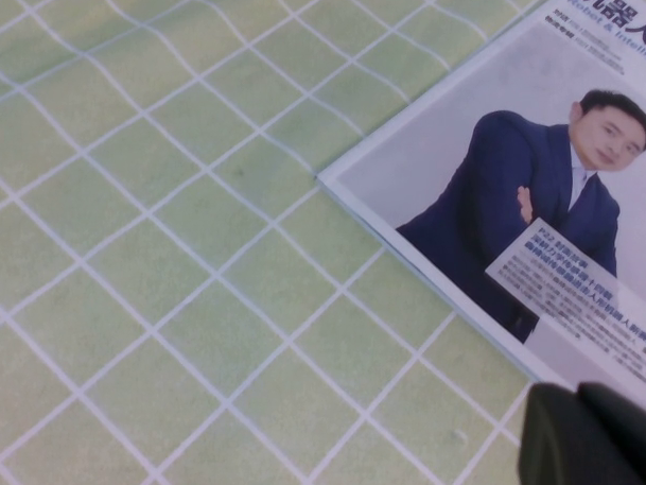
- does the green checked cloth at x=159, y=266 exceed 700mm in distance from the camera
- no
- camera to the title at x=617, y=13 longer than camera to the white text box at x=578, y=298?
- yes
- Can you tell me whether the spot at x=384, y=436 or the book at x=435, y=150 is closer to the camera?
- the spot at x=384, y=436
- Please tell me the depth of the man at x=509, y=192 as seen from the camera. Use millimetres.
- roughly 352mm
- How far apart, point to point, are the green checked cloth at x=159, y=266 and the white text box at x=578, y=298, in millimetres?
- roughly 209mm
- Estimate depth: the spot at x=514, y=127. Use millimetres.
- roughly 374mm
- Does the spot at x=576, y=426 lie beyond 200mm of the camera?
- no
